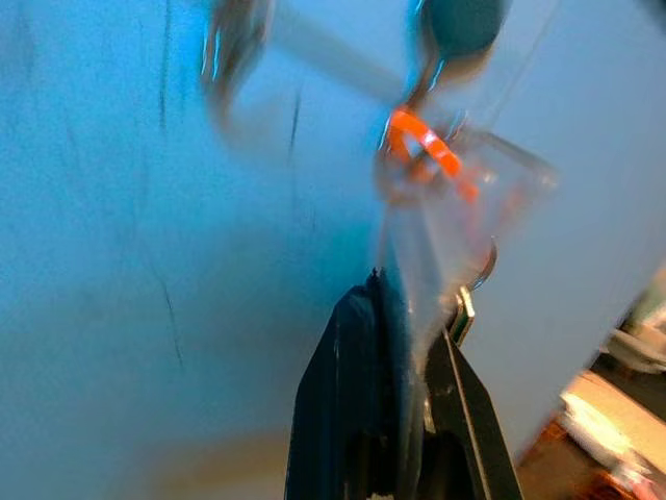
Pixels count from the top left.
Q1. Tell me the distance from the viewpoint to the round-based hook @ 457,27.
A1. 9.3cm

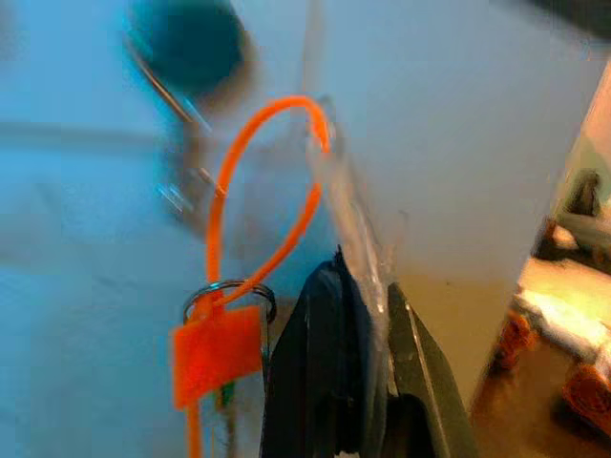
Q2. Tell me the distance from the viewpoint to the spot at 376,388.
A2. 7.1cm

